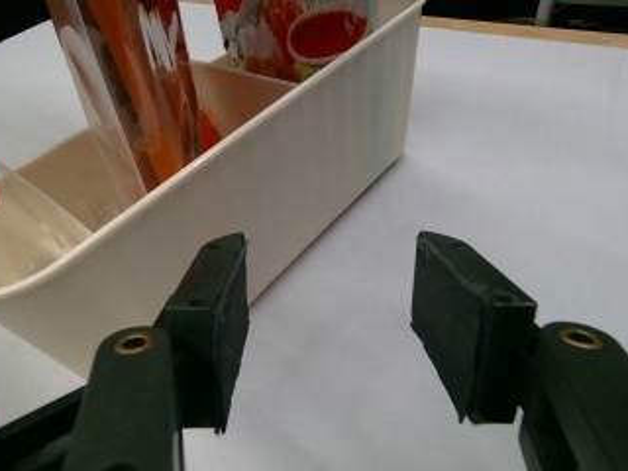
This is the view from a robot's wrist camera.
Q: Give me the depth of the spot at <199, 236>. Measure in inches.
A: Approximately 5.6 in
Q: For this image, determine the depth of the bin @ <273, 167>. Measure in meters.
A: Approximately 0.161 m
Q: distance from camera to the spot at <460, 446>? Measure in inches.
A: Approximately 6.0 in
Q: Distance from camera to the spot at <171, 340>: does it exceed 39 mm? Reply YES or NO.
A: YES
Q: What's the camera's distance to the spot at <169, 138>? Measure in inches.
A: Approximately 5.3 in
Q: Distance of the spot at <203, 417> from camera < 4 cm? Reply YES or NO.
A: NO
